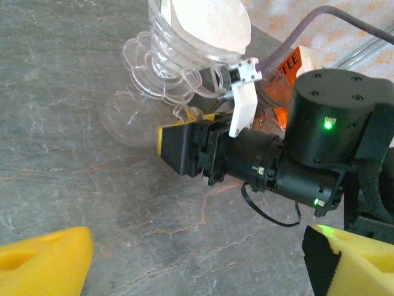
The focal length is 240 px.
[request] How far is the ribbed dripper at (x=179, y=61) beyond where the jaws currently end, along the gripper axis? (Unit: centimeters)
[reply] About 15.7 centimeters along the axis.
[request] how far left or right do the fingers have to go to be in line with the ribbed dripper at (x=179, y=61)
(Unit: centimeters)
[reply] Around 1.6 centimeters to the left.
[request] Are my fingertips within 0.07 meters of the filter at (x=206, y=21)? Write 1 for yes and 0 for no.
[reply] 0
